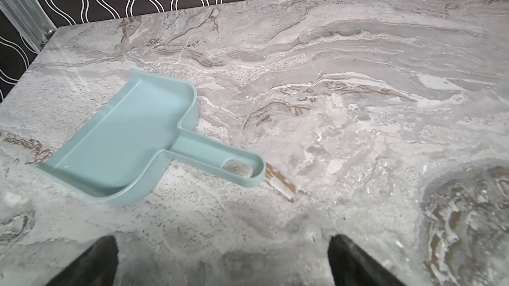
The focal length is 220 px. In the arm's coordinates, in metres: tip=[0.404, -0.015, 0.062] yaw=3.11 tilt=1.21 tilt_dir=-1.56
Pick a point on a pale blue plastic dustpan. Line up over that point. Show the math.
Pale blue plastic dustpan: pixel (112, 163)
Going straight down, the gripper lands at: (231, 278)
Error right in the image ≈ -0.101 m
Error up in the image ≈ 0.081 m
Image right, in the arm's axes = (cos(yaw), sin(yaw)) = (cos(3.11), sin(3.11)) = (-1.000, 0.032)
Image up, in the arm's axes = (-sin(yaw), cos(yaw)) = (-0.032, -1.000)
Move = error right * image right + error up * image up = -0.101 * (-1.000, 0.032) + 0.081 * (-0.032, -1.000) = (0.098, -0.084) m
Target = tip + move = (0.404, -0.015) + (0.098, -0.084) = (0.502, -0.099) m
Distance to move = sqrt(0.098^2 + (-0.084)^2) = 0.129 m
Lined up to begin with (within 0.02 m)? 0.129 >= 0.02, so no
